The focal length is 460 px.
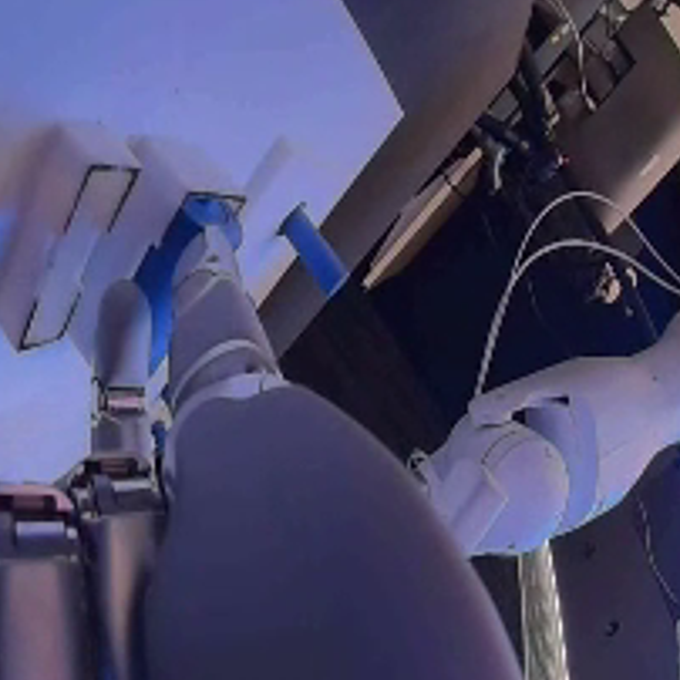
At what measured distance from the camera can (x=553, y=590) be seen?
2.740 metres

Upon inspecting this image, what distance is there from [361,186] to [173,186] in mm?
291

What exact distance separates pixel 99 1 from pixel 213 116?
65 millimetres

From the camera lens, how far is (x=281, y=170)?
0.206 meters

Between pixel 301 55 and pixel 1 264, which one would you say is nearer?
pixel 1 264

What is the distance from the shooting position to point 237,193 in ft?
0.494

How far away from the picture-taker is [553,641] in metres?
2.402

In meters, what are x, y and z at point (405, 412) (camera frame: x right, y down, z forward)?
(0.366, 0.308, 2.530)

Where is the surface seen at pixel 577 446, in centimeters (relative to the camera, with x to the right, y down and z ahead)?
(20.7, 6.3, 37.3)

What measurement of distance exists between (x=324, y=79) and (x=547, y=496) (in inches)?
11.40

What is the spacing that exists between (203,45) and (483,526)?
0.310 m

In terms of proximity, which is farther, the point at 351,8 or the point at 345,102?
the point at 345,102

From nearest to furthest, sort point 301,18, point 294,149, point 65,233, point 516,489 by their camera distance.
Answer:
point 65,233, point 301,18, point 294,149, point 516,489

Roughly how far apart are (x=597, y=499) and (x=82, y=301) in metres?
0.420

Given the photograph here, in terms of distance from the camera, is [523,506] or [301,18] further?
[523,506]

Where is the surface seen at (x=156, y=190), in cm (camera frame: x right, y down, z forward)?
(-4.8, -3.5, 11.7)

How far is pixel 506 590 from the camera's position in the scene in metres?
2.730

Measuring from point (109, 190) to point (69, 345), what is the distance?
0.266 feet

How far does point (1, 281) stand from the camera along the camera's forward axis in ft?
0.333

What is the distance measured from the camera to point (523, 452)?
0.345 metres

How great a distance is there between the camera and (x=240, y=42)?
129mm

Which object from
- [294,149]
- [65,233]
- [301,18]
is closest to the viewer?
[65,233]

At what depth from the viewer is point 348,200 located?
15.49 inches
